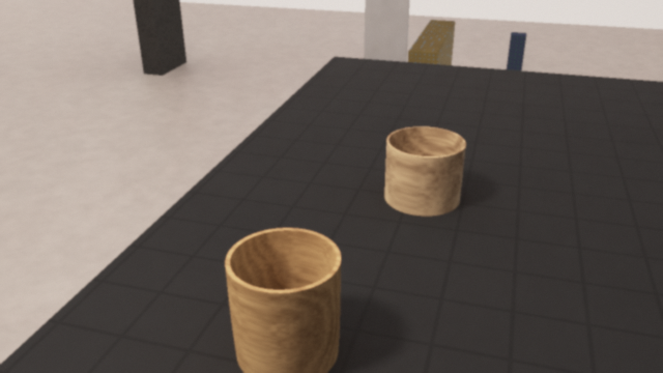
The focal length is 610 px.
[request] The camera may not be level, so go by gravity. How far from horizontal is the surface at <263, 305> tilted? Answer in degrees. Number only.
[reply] 90
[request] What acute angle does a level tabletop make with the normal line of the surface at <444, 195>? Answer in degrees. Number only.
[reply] 0
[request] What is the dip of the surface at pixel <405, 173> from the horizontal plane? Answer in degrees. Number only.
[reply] 90
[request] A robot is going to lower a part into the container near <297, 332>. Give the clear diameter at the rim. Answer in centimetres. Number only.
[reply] 4
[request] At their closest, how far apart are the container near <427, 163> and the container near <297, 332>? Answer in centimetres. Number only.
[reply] 12
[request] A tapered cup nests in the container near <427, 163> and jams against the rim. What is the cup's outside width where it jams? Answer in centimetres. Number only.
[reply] 5
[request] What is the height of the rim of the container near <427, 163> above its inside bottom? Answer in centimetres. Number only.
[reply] 4
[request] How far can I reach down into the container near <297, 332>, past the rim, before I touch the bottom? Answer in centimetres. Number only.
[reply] 5
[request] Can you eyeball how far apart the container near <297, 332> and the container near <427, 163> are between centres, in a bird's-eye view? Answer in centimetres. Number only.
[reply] 17
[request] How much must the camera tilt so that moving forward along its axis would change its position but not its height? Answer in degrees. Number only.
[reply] 27
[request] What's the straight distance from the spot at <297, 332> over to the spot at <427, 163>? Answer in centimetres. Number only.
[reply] 16
